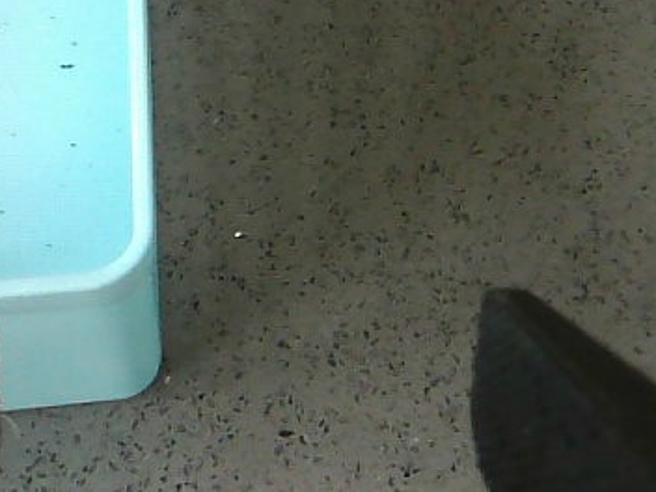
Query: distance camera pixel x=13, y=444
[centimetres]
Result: 28.5 cm
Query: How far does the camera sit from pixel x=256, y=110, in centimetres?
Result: 34.6 cm
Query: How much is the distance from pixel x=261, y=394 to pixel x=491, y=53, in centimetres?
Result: 16.4 cm
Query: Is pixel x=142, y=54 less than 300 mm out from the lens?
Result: yes
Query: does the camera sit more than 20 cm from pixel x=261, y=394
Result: yes
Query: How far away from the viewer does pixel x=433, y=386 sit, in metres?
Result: 0.300 m
